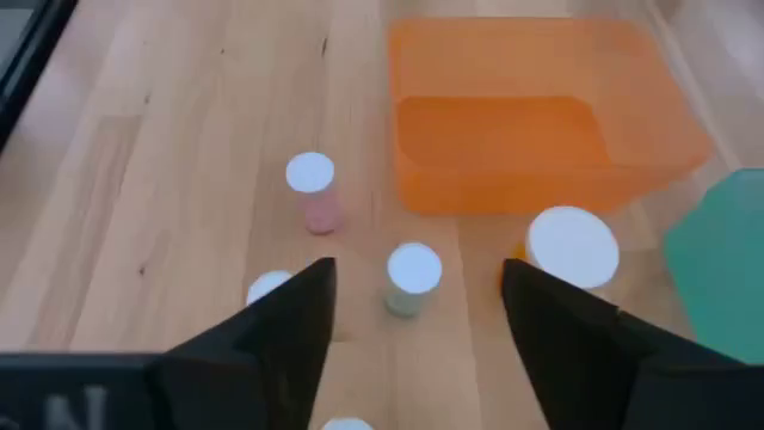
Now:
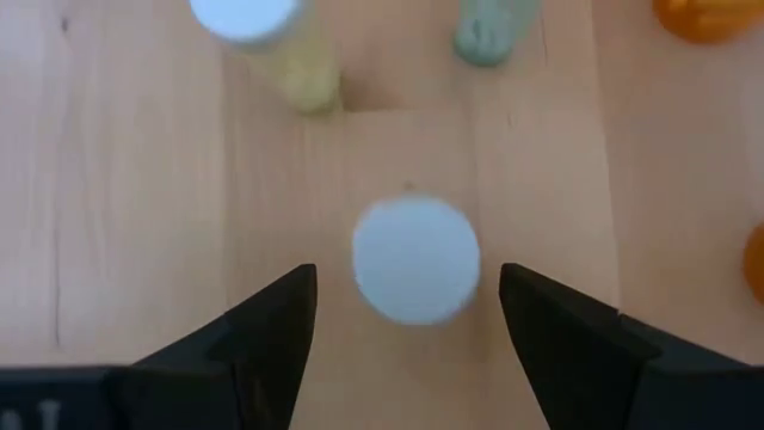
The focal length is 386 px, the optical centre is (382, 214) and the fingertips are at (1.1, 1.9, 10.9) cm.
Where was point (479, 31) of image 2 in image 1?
[398, 300]
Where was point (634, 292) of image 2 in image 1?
out of view
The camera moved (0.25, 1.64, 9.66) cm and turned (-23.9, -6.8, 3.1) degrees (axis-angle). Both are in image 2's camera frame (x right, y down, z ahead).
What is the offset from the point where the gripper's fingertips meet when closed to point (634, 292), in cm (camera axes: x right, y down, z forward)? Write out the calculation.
Same point in image 1: out of view, so can't triangulate
Depth by eye ≈ 11.7 cm
Right of the camera = (x − centre x) × depth ÷ focal length = (634 − 382) × 11.7 ÷ 386 = 7.6 cm
Down from the camera = (y − centre y) × depth ÷ focal length = (292 − 214) × 11.7 ÷ 386 = 2.4 cm
Offset = (right, down, depth) − fingertips = (7.6, 2.4, 11.7) − (1.1, 1.9, 10.9) = (6.5, 0.5, 0.8) cm
Between the fingers? no
